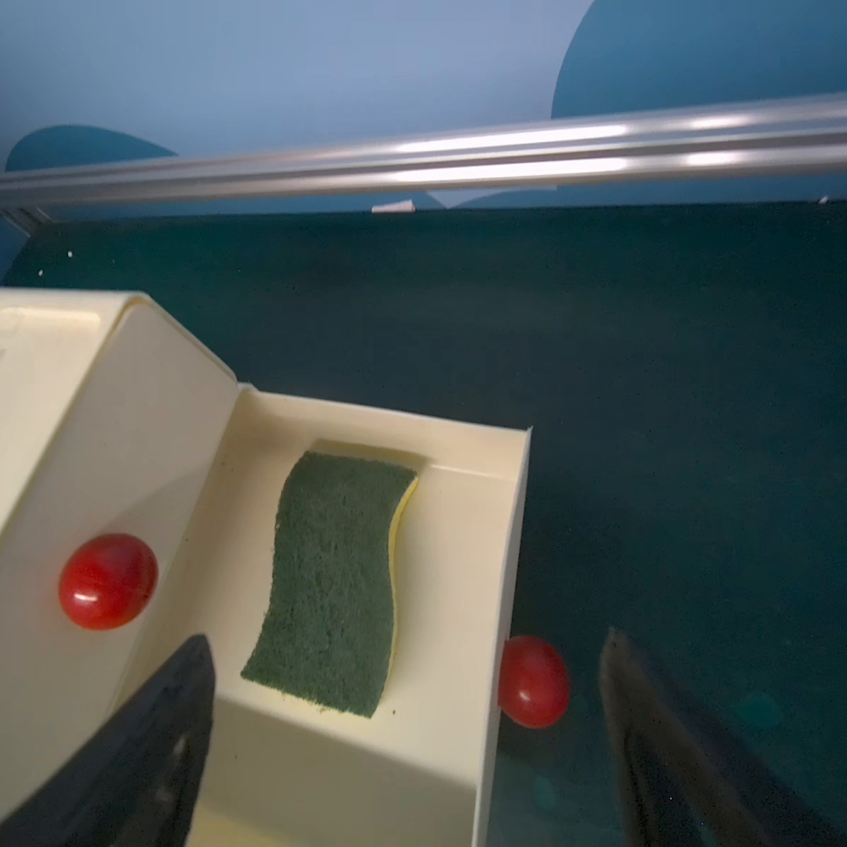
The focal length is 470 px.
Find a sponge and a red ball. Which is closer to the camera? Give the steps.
Sponge: pixel (327, 633), depth ~ 23.9 cm
Red ball: pixel (106, 584), depth ~ 16.4 cm
Compare the depths: 16.4 < 23.9
Answer: red ball
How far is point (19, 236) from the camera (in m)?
0.73
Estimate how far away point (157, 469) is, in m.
0.20
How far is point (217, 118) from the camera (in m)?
0.49
